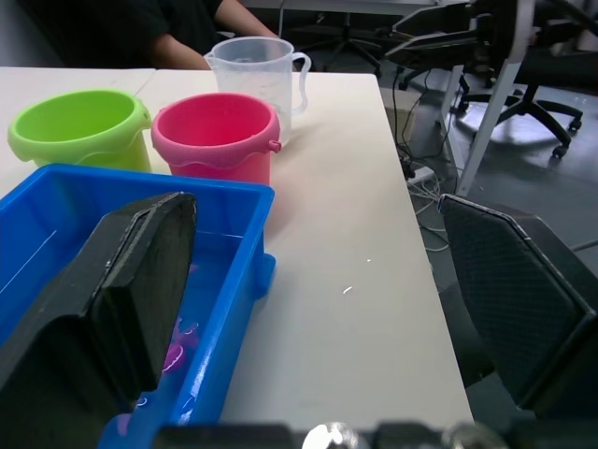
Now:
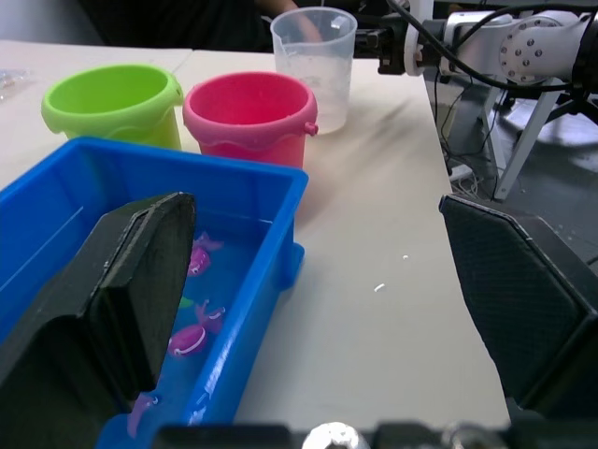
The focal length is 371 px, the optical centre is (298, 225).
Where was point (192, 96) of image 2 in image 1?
[160, 120]
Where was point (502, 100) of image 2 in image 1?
[456, 103]
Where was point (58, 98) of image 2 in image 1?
[25, 127]
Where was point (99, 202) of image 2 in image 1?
[72, 226]
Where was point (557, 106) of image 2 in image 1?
[506, 107]
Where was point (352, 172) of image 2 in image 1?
[317, 183]
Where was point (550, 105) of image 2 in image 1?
[500, 107]
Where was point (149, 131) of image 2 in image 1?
[119, 154]
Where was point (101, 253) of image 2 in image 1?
on the gripper
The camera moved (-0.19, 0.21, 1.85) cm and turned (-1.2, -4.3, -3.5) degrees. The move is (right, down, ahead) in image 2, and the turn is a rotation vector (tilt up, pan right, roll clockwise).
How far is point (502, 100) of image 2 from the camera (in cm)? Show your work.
In image 1: (456, 103)
Lens distortion: small
Corrected for the turn = (456, 103) rotated by (1.2, 4.3, 3.5) degrees = (499, 101)
Parallax in x = 499 - 502 = -3 px, too small to triangulate
Depth ~ 173.1 cm
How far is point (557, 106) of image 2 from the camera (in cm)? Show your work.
In image 1: (506, 107)
Lens distortion: small
Corrected for the turn = (506, 107) rotated by (1.2, 4.3, 3.5) degrees = (553, 107)
Parallax in x = 553 - 557 = -4 px, too small to triangulate
Depth ~ 156.4 cm
